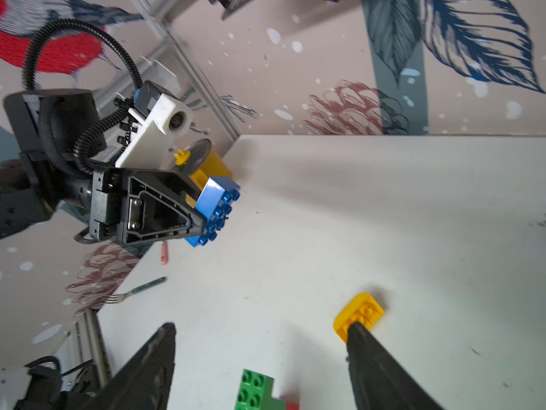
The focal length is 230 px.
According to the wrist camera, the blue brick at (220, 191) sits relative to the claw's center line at 0.7 cm up.
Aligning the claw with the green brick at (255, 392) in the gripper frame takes 0.8 cm left and 18.8 cm down.
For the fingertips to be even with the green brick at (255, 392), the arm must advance 7.2 cm.
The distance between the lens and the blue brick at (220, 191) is 19.9 cm.
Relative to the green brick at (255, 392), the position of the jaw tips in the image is higher.
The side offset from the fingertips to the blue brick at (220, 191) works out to 3.7 cm left.
